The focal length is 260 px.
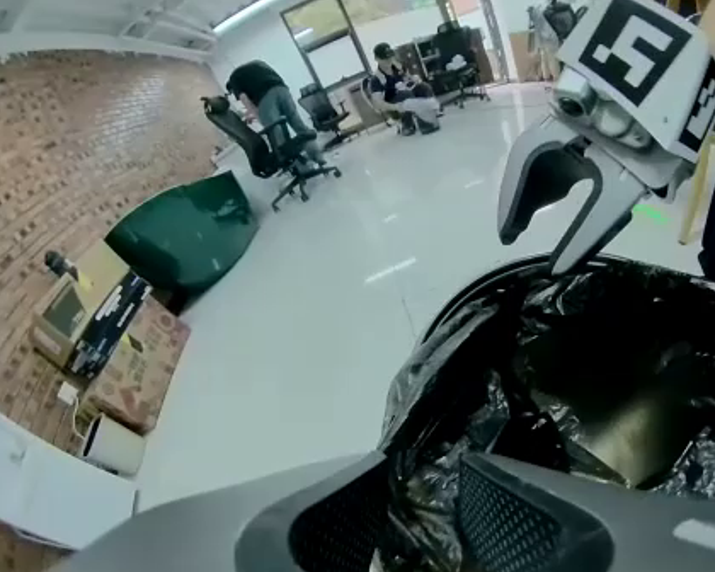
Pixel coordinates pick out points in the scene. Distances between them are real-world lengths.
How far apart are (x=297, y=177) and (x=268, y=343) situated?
178.6 centimetres

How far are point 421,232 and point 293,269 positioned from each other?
613 mm

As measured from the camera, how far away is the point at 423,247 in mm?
844

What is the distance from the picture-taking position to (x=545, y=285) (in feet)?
0.646

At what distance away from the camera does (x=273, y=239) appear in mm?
1781

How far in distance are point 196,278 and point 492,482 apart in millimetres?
2010

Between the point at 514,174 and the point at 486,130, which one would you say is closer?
the point at 514,174

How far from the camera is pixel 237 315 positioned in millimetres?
1195

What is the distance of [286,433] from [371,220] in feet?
3.117

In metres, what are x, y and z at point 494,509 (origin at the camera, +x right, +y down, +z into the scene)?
(0.042, 0.074, 0.057)

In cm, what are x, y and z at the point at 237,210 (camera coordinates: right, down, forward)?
(-93.7, -59.6, 200.9)

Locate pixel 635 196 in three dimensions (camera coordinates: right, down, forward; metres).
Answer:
(0.164, -0.066, 0.100)

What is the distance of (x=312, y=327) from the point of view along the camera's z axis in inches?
32.25

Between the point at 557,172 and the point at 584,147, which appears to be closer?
the point at 584,147

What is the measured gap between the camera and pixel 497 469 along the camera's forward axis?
2.47 inches

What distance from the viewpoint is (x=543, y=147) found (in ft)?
0.508

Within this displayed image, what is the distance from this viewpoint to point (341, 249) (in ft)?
3.703

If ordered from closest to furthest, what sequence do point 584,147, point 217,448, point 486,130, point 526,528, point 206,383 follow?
point 526,528, point 584,147, point 217,448, point 206,383, point 486,130

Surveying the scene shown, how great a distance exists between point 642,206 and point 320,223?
1479 mm

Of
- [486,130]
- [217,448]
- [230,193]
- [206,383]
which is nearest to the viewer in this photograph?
[217,448]

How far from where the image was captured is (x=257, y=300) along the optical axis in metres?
1.190

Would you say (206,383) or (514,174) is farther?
(206,383)

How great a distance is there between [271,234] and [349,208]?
710 mm
